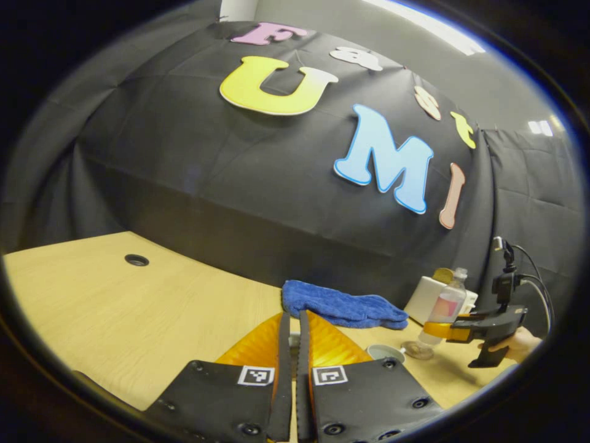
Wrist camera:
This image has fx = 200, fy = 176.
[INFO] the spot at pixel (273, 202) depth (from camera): 495 mm
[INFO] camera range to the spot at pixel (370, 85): 561 mm
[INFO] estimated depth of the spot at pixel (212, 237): 475 mm
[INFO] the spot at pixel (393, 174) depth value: 559 mm
